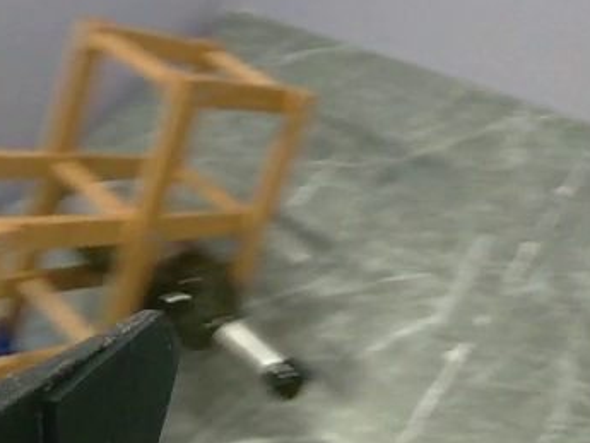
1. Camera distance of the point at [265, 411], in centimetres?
60.0 cm
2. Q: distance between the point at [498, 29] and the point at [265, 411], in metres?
0.421 m
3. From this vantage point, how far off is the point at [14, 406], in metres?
0.100 m
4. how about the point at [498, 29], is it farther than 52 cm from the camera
yes
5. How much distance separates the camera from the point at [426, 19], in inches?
30.3 in
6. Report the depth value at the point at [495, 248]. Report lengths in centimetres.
63.7 cm
